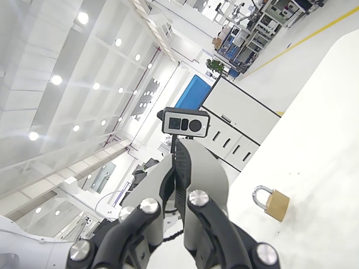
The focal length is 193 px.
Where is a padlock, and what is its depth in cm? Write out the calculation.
Location: (276, 202)
Edge pixels: (264, 211), (276, 190)
Apparent size = sqrt((276 - 264)^2 + (211 - 190)^2) = 24 px
Real size: about 4.2 cm
Depth = focal length * real size / apparent size = 193 * 4.2 / 24 = 33.8 cm
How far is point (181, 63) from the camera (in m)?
6.15
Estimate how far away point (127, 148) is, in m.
6.62
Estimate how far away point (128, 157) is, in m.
6.51
